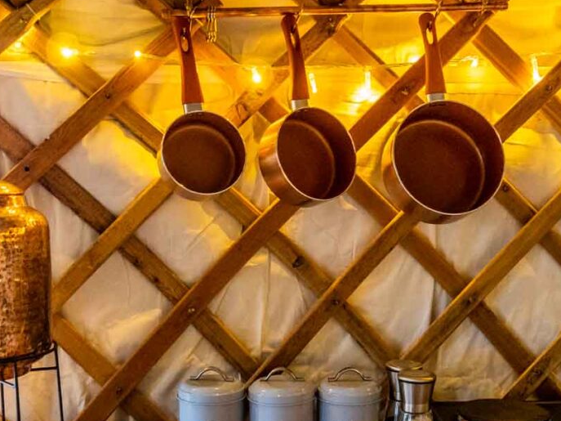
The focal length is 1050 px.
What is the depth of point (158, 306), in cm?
193.3
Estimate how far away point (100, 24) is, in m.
1.86
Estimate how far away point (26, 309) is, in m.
1.64
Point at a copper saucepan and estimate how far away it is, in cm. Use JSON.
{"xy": [442, 150], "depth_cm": 189.6}
